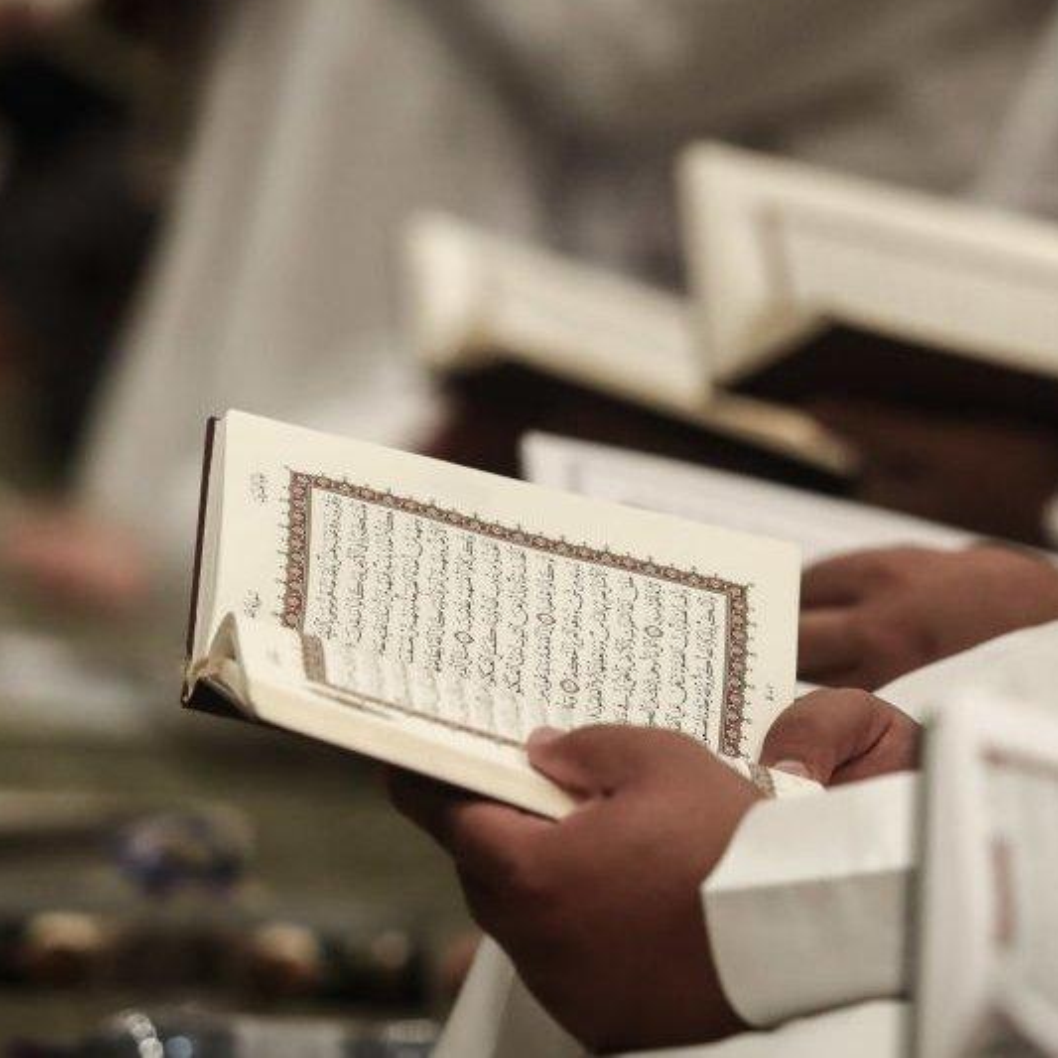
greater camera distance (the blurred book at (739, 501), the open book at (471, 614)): the blurred book
